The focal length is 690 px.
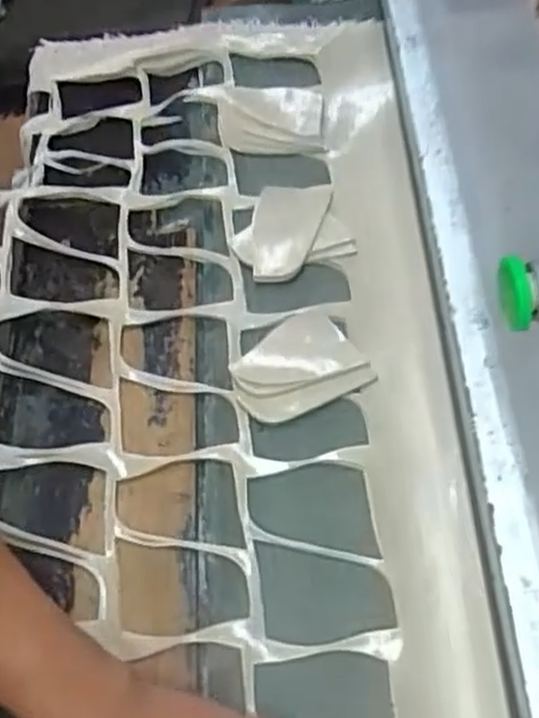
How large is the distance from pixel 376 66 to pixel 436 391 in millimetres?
343

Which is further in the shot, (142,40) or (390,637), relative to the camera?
(142,40)

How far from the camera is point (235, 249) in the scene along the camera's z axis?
23.61 inches

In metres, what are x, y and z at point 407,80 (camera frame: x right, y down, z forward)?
(0.116, -0.235, 0.550)

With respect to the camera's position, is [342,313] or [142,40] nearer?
[342,313]

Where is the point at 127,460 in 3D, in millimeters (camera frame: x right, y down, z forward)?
(-105, 71, 544)

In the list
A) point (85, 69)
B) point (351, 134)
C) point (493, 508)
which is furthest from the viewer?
point (85, 69)

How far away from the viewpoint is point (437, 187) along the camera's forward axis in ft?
1.668

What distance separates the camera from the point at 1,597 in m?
0.427

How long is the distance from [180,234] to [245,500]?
243mm

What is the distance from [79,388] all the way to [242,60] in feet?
1.238

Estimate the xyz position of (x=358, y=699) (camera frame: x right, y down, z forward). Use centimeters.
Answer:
(5.8, 21.0, 48.4)

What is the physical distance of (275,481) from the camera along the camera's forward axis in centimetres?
53.7

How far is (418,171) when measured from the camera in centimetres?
52.7

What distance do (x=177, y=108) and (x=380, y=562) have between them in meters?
0.470

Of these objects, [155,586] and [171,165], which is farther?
[171,165]

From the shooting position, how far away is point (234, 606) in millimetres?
507

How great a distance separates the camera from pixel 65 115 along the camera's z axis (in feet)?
2.329

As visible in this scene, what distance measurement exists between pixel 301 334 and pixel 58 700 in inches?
11.10

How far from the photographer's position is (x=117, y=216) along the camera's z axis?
2.117 feet

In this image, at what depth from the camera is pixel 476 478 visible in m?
0.443

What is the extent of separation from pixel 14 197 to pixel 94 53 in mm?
232

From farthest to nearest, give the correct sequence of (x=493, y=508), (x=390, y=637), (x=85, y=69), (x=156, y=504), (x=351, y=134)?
(x=85, y=69)
(x=351, y=134)
(x=156, y=504)
(x=390, y=637)
(x=493, y=508)
